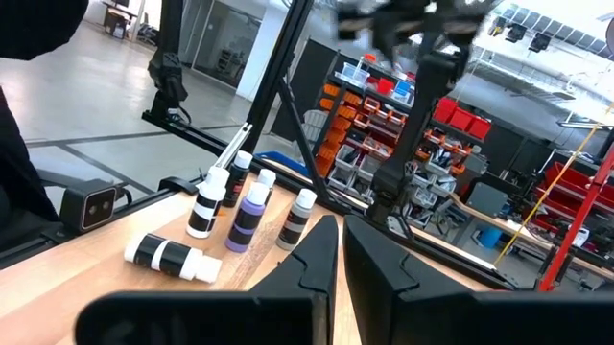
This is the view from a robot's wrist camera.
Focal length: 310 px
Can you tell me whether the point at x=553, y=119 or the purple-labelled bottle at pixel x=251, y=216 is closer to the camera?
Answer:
The purple-labelled bottle at pixel x=251, y=216
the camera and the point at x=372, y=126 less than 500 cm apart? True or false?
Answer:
True
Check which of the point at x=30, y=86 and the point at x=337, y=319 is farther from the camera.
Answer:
The point at x=30, y=86
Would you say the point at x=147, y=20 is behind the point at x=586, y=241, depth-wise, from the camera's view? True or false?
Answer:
True
